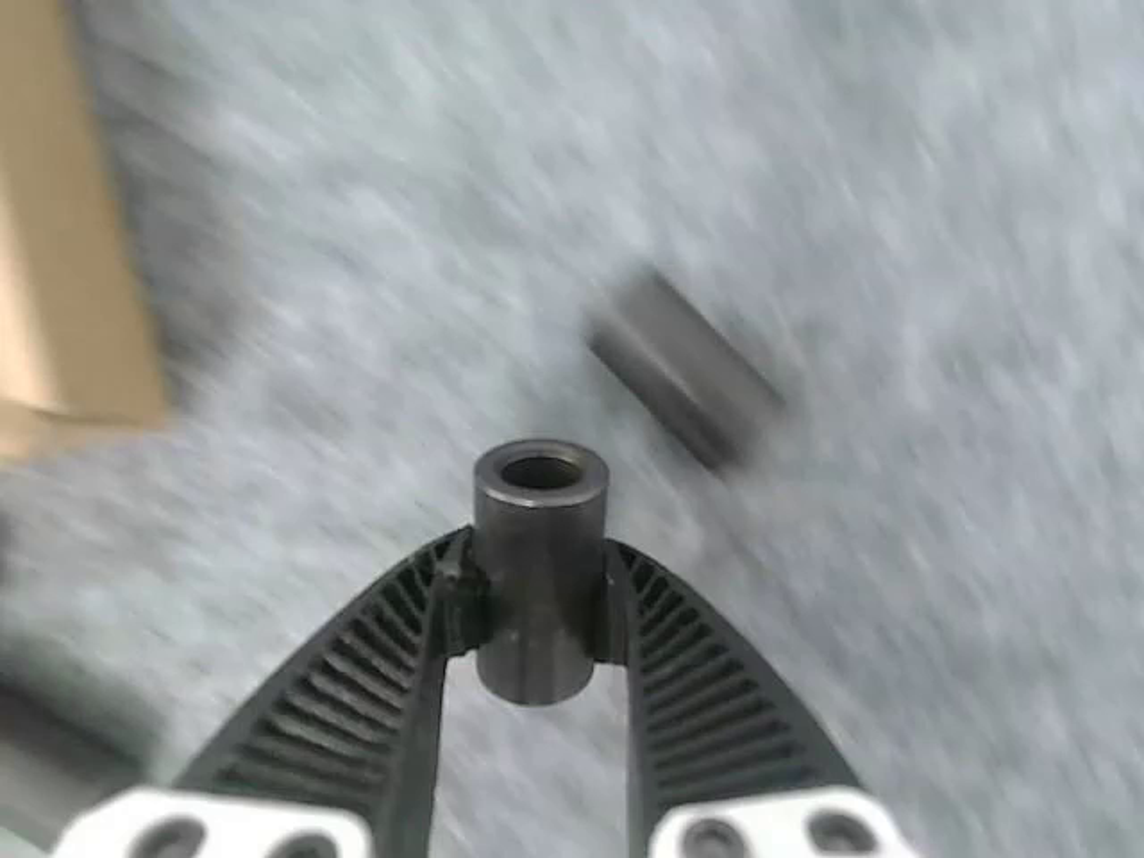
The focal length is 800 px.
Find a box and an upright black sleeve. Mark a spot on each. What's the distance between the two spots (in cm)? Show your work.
Box: pixel (72, 269), depth ≈ 13.5 cm
Upright black sleeve: pixel (538, 572), depth ≈ 11.2 cm
Offset in the image plane ≈ 9.2 cm
Depth offset = 13.5 - 11.2 = 2.3 cm
Straight-line distance = sqrt(offset in the image plane^2 + depth offset^2) = sqrt(9.2^2 + 2.3^2) = 9.5 cm
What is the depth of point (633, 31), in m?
0.16
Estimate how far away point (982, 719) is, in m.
0.15
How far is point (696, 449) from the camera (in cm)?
14.3
